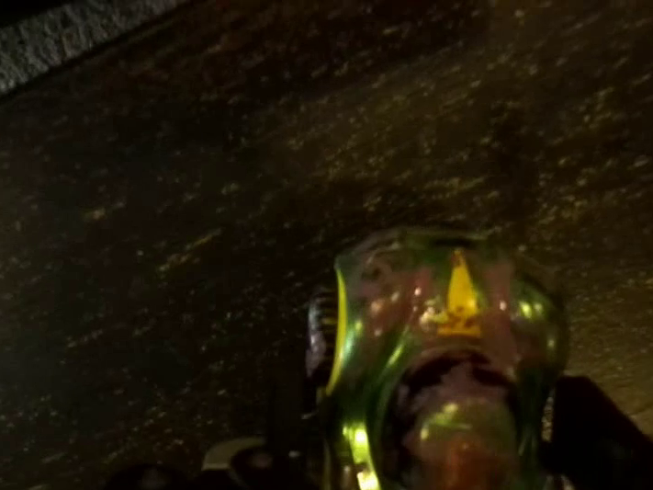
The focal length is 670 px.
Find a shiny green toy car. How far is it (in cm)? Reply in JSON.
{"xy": [436, 334], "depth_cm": 14.2}
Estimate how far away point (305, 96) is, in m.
0.188
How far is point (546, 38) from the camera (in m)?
0.185
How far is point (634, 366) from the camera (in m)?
0.203
